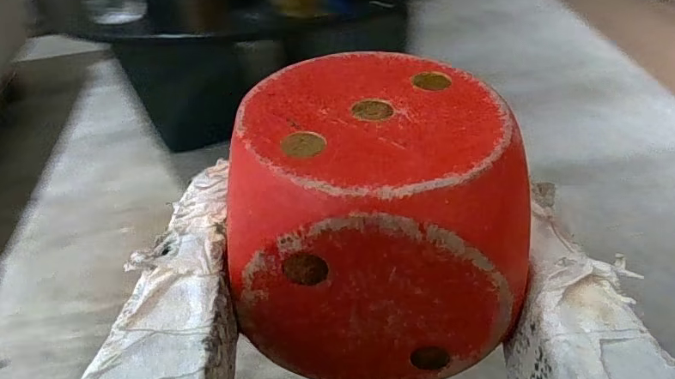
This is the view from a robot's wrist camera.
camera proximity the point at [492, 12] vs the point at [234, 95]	point at [234, 95]
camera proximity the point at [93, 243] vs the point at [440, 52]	point at [93, 243]
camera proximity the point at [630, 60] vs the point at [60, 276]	point at [60, 276]
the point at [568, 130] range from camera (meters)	1.30
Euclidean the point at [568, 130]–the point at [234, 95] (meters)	0.78
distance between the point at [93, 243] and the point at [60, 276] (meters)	0.10
